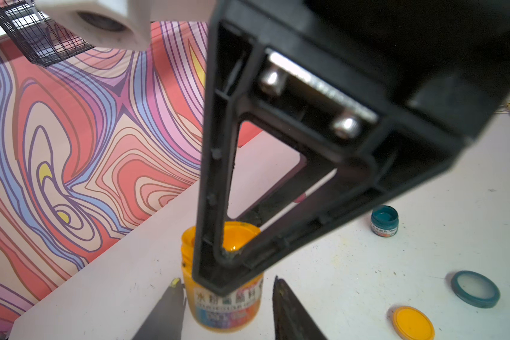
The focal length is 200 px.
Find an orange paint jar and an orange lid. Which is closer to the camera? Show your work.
Orange paint jar: at (225, 307), depth ≈ 7.8 cm
Orange lid: at (413, 325), depth ≈ 21.7 cm
Depths: 7.8 < 21.7
Closer to the camera: orange paint jar
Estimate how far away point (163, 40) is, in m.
0.491
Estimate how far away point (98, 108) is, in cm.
45.8
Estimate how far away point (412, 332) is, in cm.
21.3
